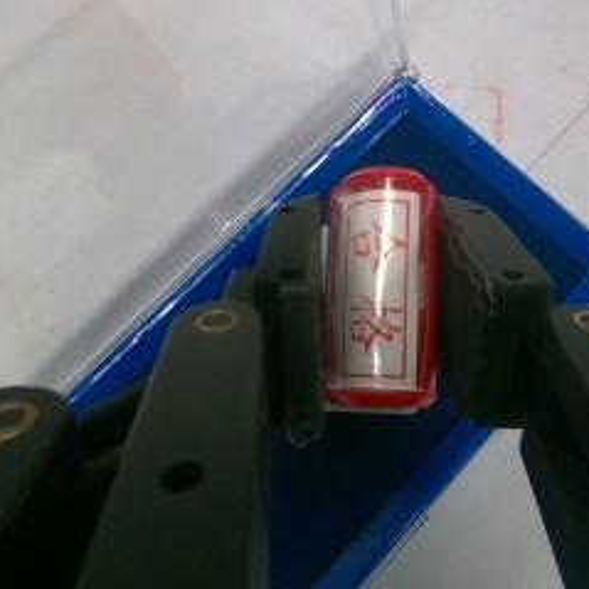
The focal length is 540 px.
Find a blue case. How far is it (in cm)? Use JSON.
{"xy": [570, 262], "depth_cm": 14.3}
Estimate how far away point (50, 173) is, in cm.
15.9
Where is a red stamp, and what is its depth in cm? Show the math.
Location: (380, 294)
Edges: (380, 168), (380, 410)
Span in pixels = 410 - 168 = 242 px
True span ≈ 4.6 cm
Distance from the camera = focal length · true span / span in pixels = 540 · 4.6 / 242 = 10.3 cm
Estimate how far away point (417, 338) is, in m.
0.101
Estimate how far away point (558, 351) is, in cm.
7.5
